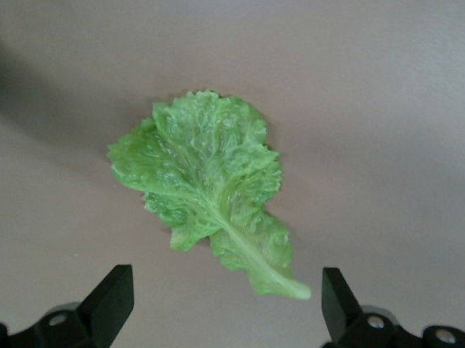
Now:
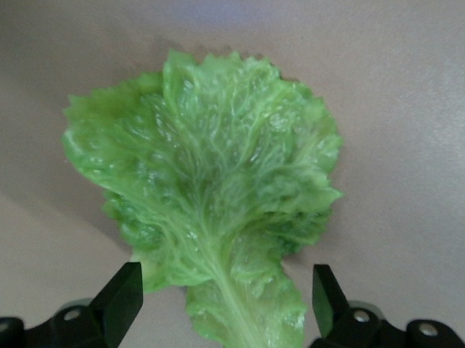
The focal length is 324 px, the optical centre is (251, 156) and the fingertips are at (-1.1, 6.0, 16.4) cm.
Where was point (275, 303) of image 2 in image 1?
[265, 233]
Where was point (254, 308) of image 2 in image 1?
[252, 238]
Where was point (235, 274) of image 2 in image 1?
[233, 220]
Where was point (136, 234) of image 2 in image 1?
[170, 218]
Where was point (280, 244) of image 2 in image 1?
[259, 196]
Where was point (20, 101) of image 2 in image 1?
[80, 157]
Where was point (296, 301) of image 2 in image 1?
[279, 228]
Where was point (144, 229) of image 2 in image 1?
[174, 213]
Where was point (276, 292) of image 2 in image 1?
[264, 226]
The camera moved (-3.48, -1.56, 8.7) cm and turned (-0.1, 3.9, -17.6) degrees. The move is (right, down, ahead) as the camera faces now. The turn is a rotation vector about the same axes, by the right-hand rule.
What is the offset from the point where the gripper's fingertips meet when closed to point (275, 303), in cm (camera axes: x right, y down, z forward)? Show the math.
Same point in image 1: (265, 233)
Lens distortion: small
Corrected for the turn = (265, 233) rotated by (0.1, -3.9, 17.6) degrees = (219, 230)
Parallax in y = 230 − 303 = -73 px
Pixels from centre = 230 − 156 = 74 px
Depth = (focal length × move down − pixels from centre × move ahead) / parallax = (324 × (-1.56) − 74 × 8.7) / (-73) = (-505.44 − 643.8) / (-73) = -1149.24 / (-73) = 15.7 cm
Right of the camera = (x − centre x) × depth / focal length = (275 − 251) × 15.7 / 324 = 1.2 cm
Down from the camera = (y − centre y) × depth / focal length = (303 − 156) × 15.7 / 324 = 7.1 cm
From the fingertips = (right, down, depth) − fingertips = (1.2, 7.1, 15.7) − (-1.1, 6.0, 16.4) = (2.3, 1.1, -0.7) cm
Between the fingers? maybe
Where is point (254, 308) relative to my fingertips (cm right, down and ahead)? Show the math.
Same point in image 1: (252, 238)
Lens distortion: small
Corrected for the turn = (252, 238) rotated by (0.1, -3.9, 17.6) degrees = (205, 231)
Parallax in y = 231 − 308 = -77 px
Pixels from centre = 231 − 156 = 75 px
Depth = (focal length × move down − pixels from centre × move ahead) / parallax = (324 × (-1.56) − 75 × 8.7) / (-77) = (-505.44 − 652.5) / (-77) = -1157.94 / (-77) = 15.0 cm
Right of the camera = (x − centre x) × depth / focal length = (254 − 251) × 15.0 / 324 = 0.1 cm
Down from the camera = (y − centre y) × depth / focal length = (308 − 156) × 15.0 / 324 = 7.0 cm
From the fingertips = (right, down, depth) − fingertips = (0.1, 7.0, 15.0) − (-1.1, 6.0, 16.4) = (1.2, 1.0, -1.4) cm
Between the fingers? maybe
